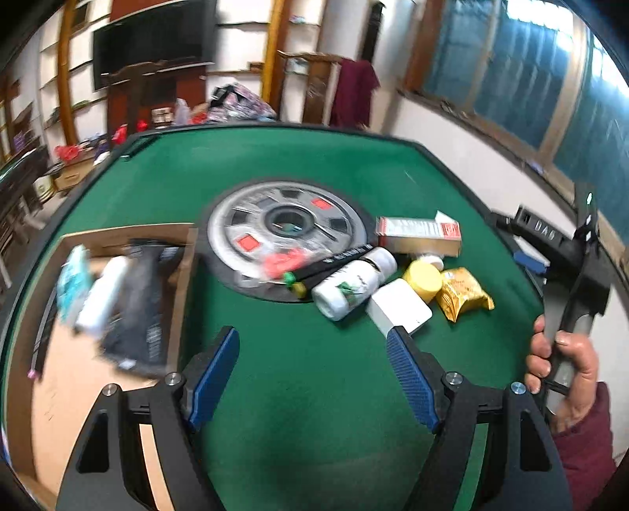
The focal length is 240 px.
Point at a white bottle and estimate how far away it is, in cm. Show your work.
Pixel: (346, 287)
Endpoints: (343, 267), (368, 298)
Size in the image = sqrt((368 - 343)^2 + (298 - 267)^2) = 40 px
Actual size: about 3.5 cm
Distance = focal length * actual size / size in the image = 240 * 3.5 / 40 = 21.0 cm
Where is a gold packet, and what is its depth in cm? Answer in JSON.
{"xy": [464, 293], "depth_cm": 21.7}
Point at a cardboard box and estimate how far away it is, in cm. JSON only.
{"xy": [118, 232], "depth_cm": 19.1}
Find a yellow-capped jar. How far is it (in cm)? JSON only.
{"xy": [423, 279], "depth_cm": 21.9}
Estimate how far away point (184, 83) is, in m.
1.432
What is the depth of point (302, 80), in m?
1.637
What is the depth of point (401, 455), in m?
0.135
